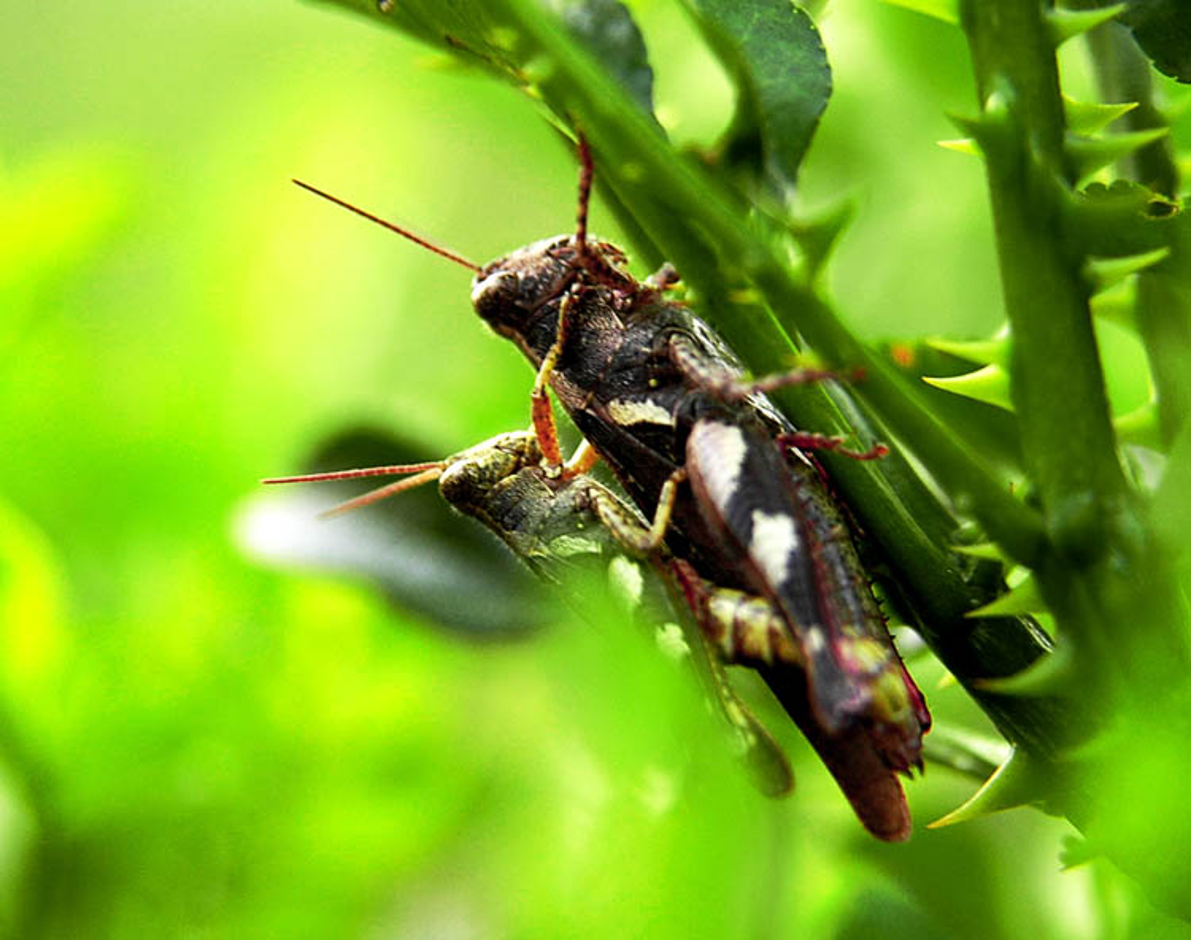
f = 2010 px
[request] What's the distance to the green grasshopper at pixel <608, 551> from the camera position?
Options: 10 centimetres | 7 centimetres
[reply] 10 centimetres
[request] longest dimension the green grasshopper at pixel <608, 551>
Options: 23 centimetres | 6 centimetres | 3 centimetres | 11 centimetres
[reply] 3 centimetres
